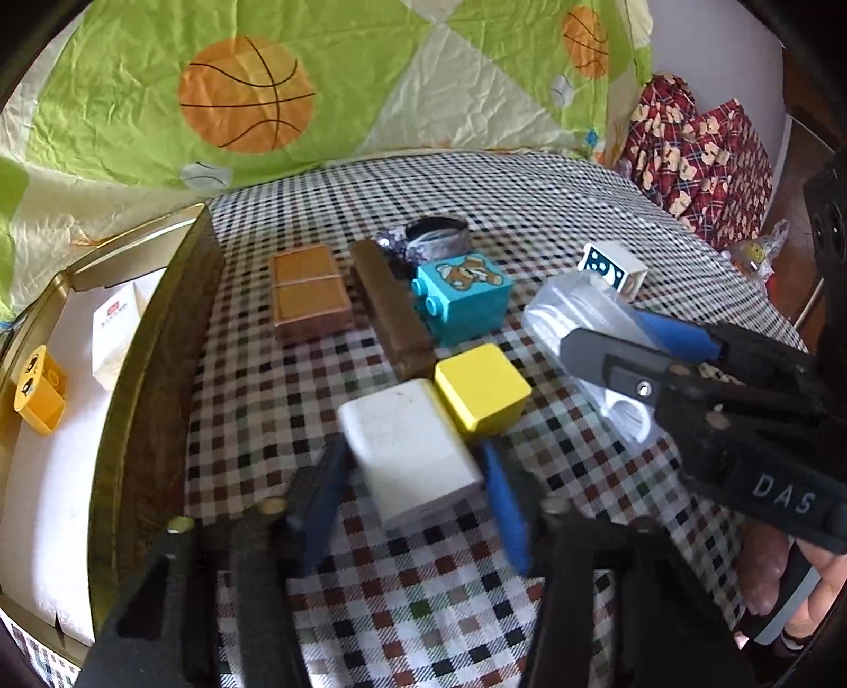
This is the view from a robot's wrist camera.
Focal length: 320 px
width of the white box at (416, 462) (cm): 3.5
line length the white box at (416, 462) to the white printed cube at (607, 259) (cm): 18.2
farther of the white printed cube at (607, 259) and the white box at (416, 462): white printed cube
